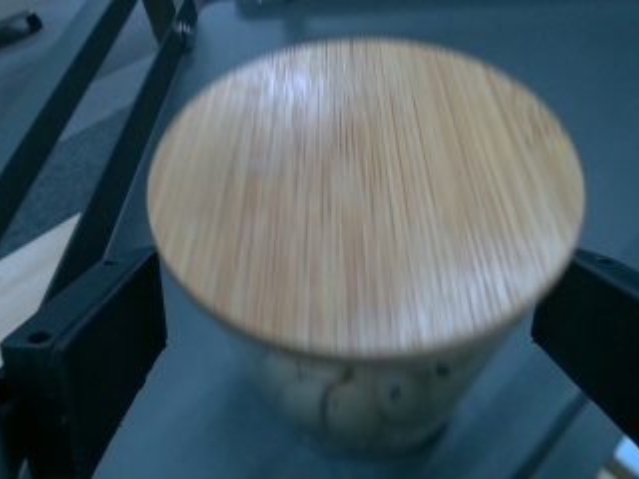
Report the point-to-point distance between the spot at (48, 196) and the spot at (54, 178). [centimetres] Answer in JSON.
Answer:
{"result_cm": 6.6}
How much is the distance from the spot at (628, 390) to the spot at (114, 102) (centimetres)? Answer in JSON.
Answer:
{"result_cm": 150.6}
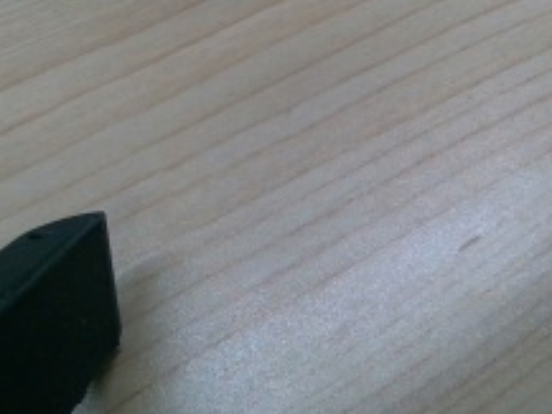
Report the point-to-point distance between the spot at (222, 207) and the spot at (415, 168). [centimetres] Answer in JSON.
Answer:
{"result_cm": 4.9}
How much is the distance from the spot at (197, 387) to the spot at (426, 344) (centimetres)? Answer in JSON.
Answer:
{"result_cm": 4.9}
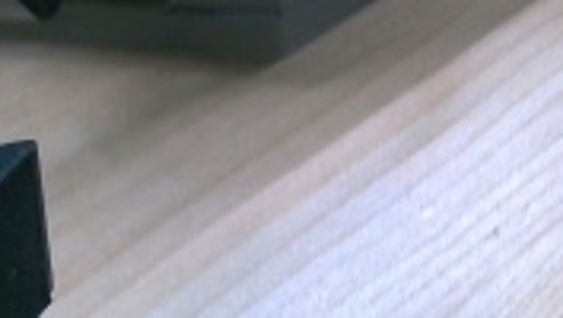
Report the point-to-point distance between the spot at (55, 87) and the spot at (141, 243). [centimetres] Answer in JSON.
Answer:
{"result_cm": 7.3}
How much is the distance from the spot at (265, 259) to the spot at (437, 125) (centimetres)? Answer in JSON.
Answer:
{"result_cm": 6.9}
